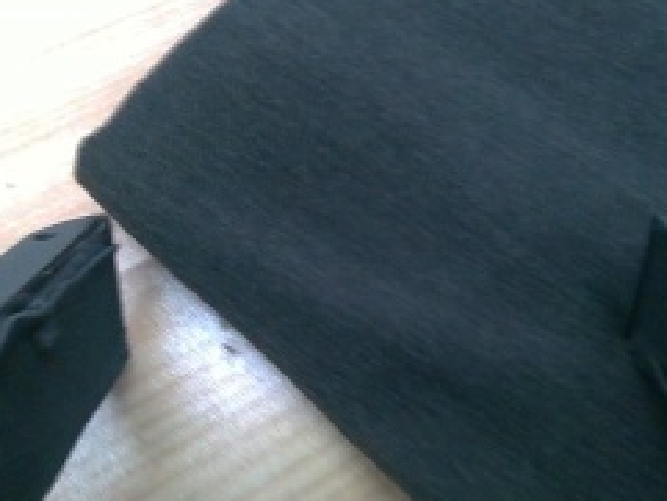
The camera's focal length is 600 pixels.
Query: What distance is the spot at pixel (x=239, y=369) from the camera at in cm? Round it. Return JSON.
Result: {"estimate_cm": 10}
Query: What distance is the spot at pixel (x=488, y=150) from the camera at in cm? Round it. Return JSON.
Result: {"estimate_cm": 10}
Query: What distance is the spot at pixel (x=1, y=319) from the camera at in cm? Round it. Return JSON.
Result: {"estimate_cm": 7}
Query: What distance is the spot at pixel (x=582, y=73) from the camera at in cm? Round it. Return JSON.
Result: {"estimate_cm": 11}
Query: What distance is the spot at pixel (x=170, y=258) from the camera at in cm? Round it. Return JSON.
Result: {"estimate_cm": 9}
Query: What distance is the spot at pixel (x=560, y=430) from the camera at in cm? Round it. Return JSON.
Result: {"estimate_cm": 9}
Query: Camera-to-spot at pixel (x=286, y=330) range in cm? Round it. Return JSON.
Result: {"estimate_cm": 9}
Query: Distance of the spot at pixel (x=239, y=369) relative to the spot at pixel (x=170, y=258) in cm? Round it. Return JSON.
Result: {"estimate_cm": 2}
